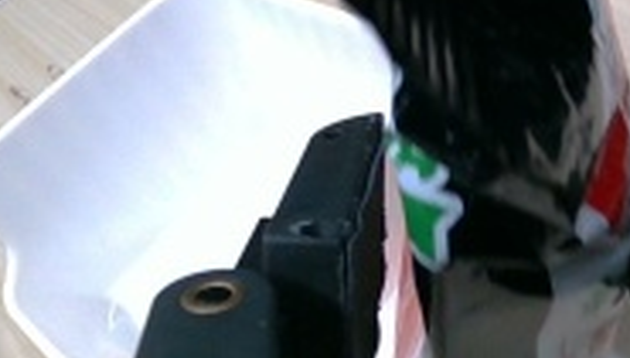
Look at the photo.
Distance of the white tray at (x=154, y=103) from the lens? Measure in cm.
Answer: 31.8 cm
Report the depth value at the spot at pixel (x=226, y=97). Measure in cm.
Answer: 33.4 cm
Depth estimate for the spot at pixel (x=137, y=42), please. Measure in cm.
Answer: 30.3 cm
Estimate the true distance between the white tray at (x=154, y=103) and the spot at pixel (x=76, y=250). Measure in cm.
Answer: 6.6 cm
what is distance of the spot at pixel (x=76, y=250) to the camera
Measure in cm.
Answer: 31.6 cm
how far is it the spot at pixel (x=199, y=165) to the spot at pixel (x=195, y=66)
Measure in cm.
Answer: 4.7 cm
The spot at pixel (x=335, y=352) vs the spot at pixel (x=195, y=66): is the first one farther from the camera?
Answer: no
